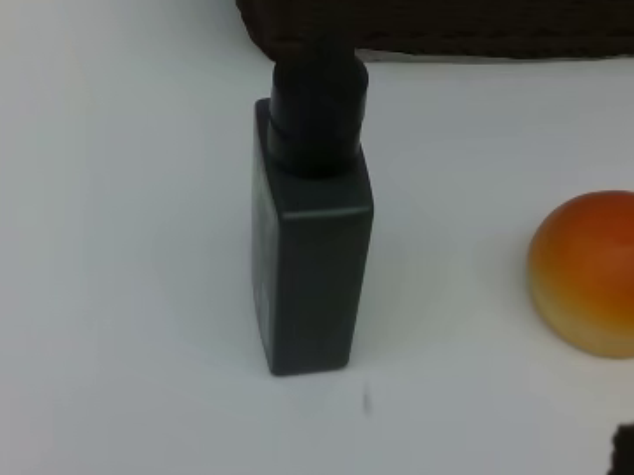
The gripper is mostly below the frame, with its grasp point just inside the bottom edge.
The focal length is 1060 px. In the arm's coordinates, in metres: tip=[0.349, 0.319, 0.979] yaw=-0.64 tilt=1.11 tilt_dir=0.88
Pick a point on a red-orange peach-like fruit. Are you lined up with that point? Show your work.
Red-orange peach-like fruit: pixel (615, 271)
Spot straight below the gripper: below the image
Offset right in the image ≈ 0.160 m
Offset up in the image ≈ 0.190 m
Image right, in the arm's axes = (cos(yaw), sin(yaw)) = (cos(-0.64), sin(-0.64)) = (0.802, -0.597)
Image up, in the arm's axes = (-sin(yaw), cos(yaw)) = (0.597, 0.802)
Move = offset right × image right + offset up × image up = 0.160 × (0.802, -0.597) + 0.190 × (0.597, 0.802) = (0.242, 0.057) m
New position = tip + move = (0.349, 0.319) + (0.242, 0.057) = (0.591, 0.376) m
Distance to move = √(0.242² + 0.057²) = 0.249 m
Lined up (within 0.02 m)? 0.249 ≥ 0.02, so no
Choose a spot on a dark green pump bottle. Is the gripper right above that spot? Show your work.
Dark green pump bottle: pixel (315, 234)
Spot straight below the gripper: below the image
Offset right in the image ≈ 0.034 m
Offset up in the image ≈ 0.166 m
Image right, in the arm's axes = (cos(yaw), sin(yaw)) = (cos(-0.64), sin(-0.64)) = (0.802, -0.597)
Image up, in the arm's axes = (-sin(yaw), cos(yaw)) = (0.597, 0.802)
Move = offset right × image right + offset up × image up = 0.034 × (0.802, -0.597) + 0.166 × (0.597, 0.802) = (0.126, 0.113) m
New position = tip + move = (0.349, 0.319) + (0.126, 0.113) = (0.475, 0.432) m
Distance to move = √(0.126² + 0.113²) = 0.169 m
Lined up (within 0.02 m)? 0.169 ≥ 0.02, so no
